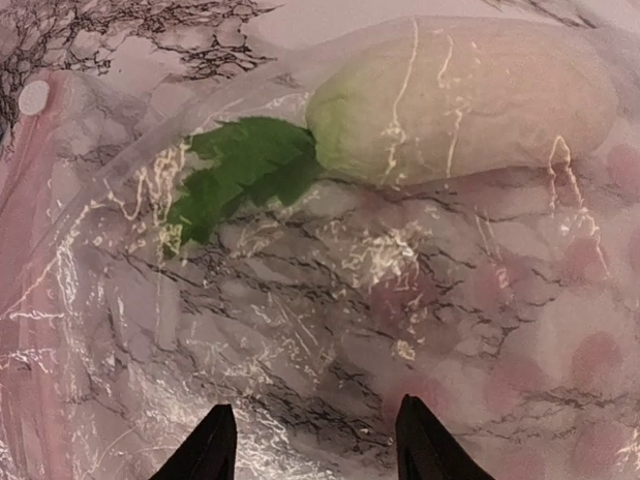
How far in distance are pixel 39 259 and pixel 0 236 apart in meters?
0.050

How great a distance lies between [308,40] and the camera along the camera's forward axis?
155mm

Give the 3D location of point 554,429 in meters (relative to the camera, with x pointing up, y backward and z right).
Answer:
(-0.078, -0.110, 0.097)

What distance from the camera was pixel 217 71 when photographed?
158 mm

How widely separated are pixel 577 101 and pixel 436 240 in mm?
73

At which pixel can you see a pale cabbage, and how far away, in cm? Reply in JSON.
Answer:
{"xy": [461, 102], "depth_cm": 9.3}

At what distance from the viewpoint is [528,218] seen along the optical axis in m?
0.128

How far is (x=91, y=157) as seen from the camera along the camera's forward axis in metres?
0.159

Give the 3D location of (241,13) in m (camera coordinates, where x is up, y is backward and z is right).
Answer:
(0.123, -0.165, -0.042)

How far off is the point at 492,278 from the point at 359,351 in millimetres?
58

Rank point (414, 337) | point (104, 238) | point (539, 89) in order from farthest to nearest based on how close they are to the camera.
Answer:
point (104, 238)
point (414, 337)
point (539, 89)

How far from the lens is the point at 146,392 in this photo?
0.436 ft

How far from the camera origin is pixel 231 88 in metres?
0.155

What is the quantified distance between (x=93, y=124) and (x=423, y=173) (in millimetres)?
173

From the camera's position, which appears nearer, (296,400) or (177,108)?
(296,400)

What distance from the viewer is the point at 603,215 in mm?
124

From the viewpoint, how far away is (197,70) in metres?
0.160

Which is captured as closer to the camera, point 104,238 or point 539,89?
point 539,89
